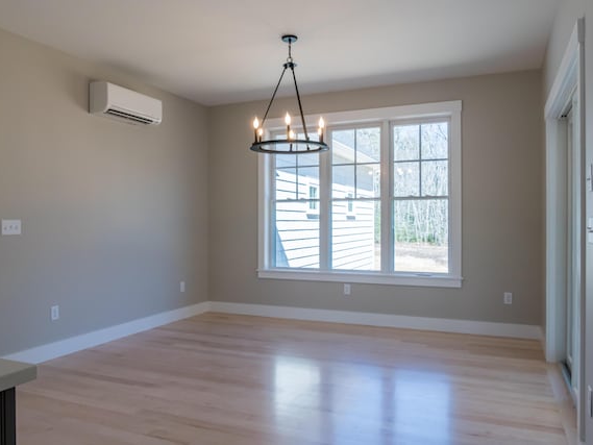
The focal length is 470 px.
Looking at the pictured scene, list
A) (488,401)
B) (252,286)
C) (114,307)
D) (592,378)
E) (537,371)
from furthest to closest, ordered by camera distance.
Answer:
(252,286) → (114,307) → (537,371) → (488,401) → (592,378)

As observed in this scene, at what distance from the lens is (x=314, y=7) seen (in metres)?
3.35

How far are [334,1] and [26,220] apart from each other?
9.79 feet

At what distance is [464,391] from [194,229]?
3.84 meters

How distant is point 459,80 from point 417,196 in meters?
1.30

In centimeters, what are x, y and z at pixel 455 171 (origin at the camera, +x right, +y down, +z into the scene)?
(170, -54, 499)

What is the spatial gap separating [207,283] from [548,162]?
167 inches

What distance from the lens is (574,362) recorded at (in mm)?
3147

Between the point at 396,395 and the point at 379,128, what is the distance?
3181mm

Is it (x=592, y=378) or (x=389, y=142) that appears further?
(x=389, y=142)

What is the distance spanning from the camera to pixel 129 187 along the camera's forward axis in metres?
4.92

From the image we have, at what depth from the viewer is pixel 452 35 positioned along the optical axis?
152 inches

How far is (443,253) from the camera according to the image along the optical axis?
5.12 metres

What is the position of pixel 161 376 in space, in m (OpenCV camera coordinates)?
(-1.04, 1.18, 3.58)

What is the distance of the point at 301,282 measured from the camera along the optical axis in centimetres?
571

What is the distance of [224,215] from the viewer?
614cm

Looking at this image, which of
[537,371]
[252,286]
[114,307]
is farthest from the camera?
[252,286]

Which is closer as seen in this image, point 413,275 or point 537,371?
point 537,371

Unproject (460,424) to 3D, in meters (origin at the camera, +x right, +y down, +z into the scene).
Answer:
(0.95, 1.17, 2.71)

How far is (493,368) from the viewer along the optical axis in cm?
376

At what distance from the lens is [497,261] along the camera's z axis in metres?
4.84

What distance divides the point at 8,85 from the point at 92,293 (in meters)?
1.95
